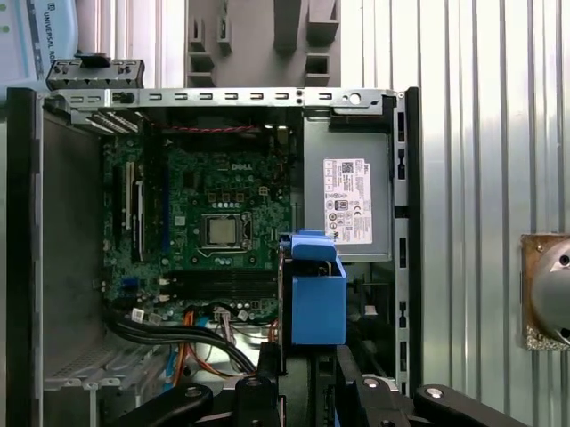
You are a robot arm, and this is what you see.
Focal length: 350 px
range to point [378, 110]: 31 centimetres
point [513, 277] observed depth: 48 centimetres
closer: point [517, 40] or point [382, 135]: point [382, 135]
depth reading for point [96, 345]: 42 centimetres
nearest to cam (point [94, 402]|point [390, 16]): point [94, 402]
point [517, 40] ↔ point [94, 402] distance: 67 centimetres
